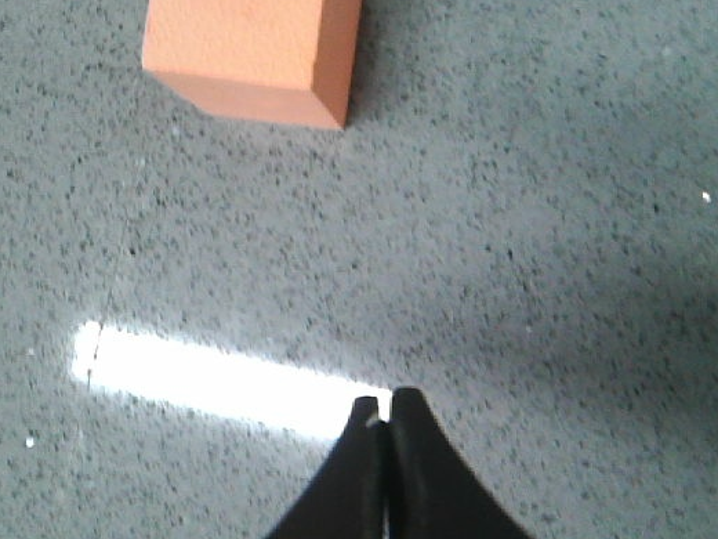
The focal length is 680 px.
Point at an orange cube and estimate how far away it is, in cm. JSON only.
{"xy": [253, 22], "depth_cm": 22.9}
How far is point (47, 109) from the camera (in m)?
0.302
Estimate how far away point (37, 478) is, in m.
0.293
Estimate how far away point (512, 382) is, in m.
0.274
